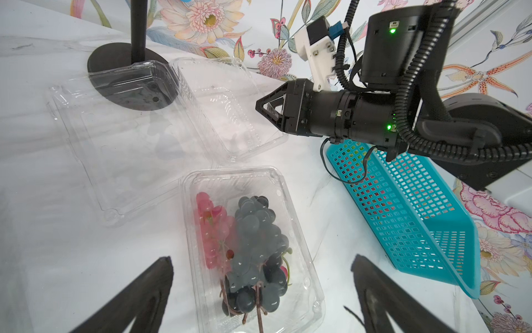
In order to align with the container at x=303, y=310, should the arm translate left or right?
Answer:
Right for the container at x=303, y=310.
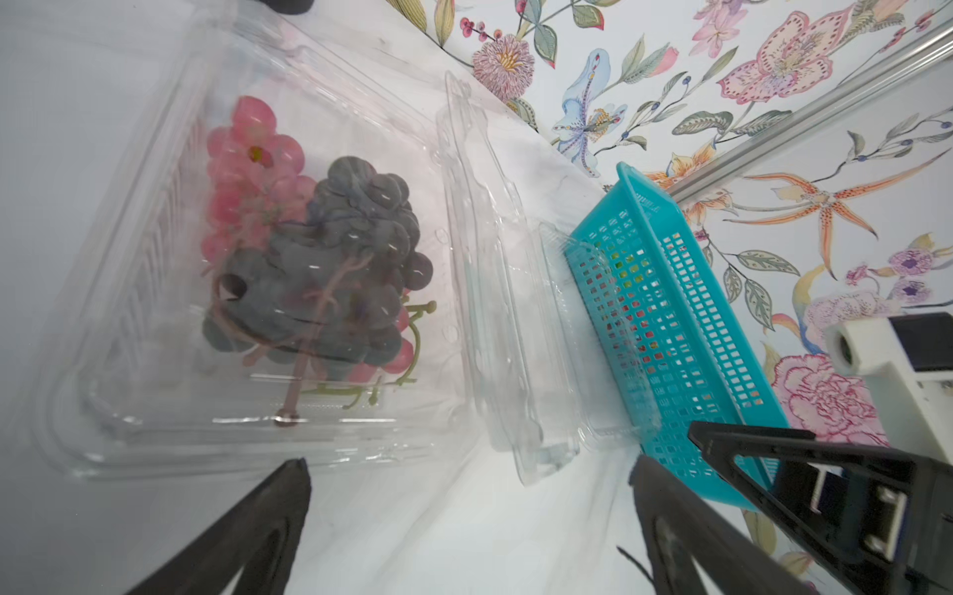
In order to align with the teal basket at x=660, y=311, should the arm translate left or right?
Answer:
Right for the teal basket at x=660, y=311.
